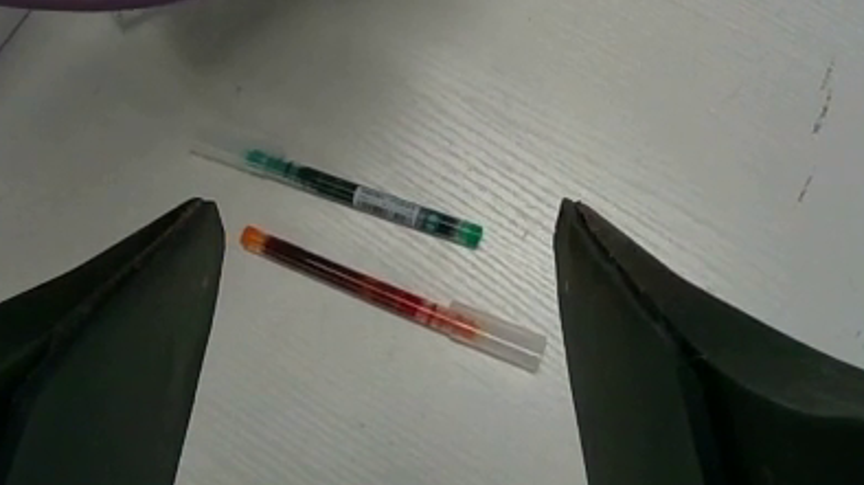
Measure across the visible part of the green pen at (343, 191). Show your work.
True span ≈ 12.8 cm
Endpoints: (223, 149), (482, 240)
Apparent span = √((482 - 223)² + (240 - 149)²) = 275 px
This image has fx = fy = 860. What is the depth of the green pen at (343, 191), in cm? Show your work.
Depth = focal length × true span / apparent span = 860 × 12.8 / 275 = 40.0 cm
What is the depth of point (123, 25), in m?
0.431
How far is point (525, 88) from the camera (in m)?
0.401
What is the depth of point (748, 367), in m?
0.080
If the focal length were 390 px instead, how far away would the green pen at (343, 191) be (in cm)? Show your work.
Depth = focal length × true span / apparent span = 390 × 12.8 / 275 = 18.2 cm
